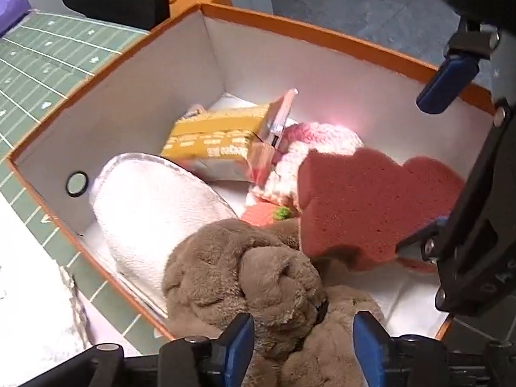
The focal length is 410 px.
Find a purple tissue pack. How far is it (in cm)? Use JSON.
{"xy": [0, 7], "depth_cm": 61.1}
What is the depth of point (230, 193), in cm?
33.6
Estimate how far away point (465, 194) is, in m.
0.144
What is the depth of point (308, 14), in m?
1.817
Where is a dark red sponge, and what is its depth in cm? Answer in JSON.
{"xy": [373, 205], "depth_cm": 24.2}
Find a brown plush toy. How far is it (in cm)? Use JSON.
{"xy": [243, 276], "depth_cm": 19.3}
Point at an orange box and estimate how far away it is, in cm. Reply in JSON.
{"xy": [335, 37], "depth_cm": 26.1}
